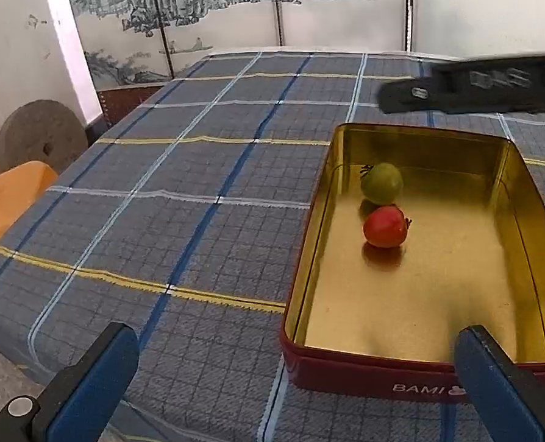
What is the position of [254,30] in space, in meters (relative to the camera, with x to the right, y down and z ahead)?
(-0.072, -0.686, 1.224)

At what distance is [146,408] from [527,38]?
113.3 centimetres

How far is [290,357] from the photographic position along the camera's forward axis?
19.0cm

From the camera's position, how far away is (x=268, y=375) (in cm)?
22.0

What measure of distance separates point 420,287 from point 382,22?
938 mm

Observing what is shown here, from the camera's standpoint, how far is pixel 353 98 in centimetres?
49.3

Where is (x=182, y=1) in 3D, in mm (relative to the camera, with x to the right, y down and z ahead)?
(-351, -825, 1212)

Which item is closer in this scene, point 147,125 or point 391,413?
point 391,413

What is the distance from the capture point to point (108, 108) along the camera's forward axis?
5.546 ft

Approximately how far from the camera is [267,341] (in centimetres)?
23.8

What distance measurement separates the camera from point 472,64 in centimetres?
12.4

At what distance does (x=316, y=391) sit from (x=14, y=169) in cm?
98.1

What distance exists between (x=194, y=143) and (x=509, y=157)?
351 mm

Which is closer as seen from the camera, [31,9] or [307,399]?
[307,399]

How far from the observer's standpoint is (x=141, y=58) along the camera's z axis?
1437 millimetres

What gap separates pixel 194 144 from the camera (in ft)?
1.455

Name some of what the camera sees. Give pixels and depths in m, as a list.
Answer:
- green fruit (382, 181): 0.312 m
- round millstone (41, 136): 1.373 m
- red fruit (385, 227): 0.269 m
- red tin box (422, 380): 0.173 m
- plaid tablecloth (184, 193): 0.369 m

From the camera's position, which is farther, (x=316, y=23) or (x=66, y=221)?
(x=316, y=23)
